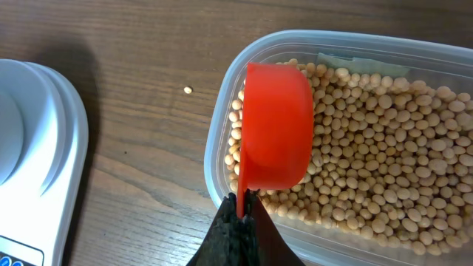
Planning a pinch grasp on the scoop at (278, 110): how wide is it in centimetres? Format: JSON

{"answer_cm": 3}

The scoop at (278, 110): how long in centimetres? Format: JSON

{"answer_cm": 5}

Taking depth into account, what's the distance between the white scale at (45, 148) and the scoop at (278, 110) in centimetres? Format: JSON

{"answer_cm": 20}

